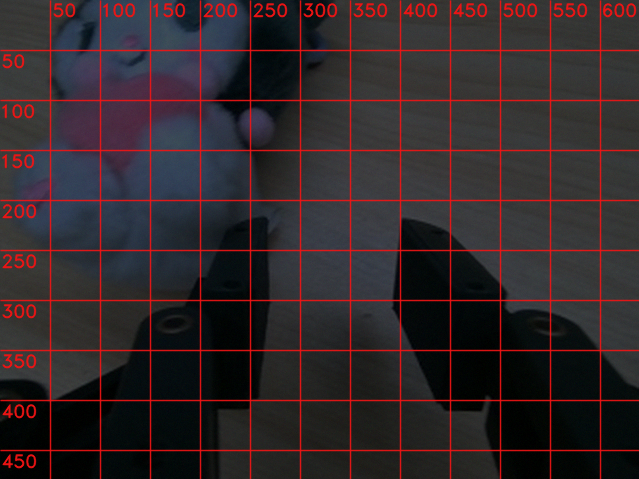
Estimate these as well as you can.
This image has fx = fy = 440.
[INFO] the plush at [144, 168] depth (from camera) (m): 0.082
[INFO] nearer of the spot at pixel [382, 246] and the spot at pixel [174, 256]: spot at pixel [174, 256]
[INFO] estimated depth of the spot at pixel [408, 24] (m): 0.181
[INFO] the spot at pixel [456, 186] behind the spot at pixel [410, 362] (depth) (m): 0.026
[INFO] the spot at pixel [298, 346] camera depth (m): 0.121
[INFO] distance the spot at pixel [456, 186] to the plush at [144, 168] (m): 0.103
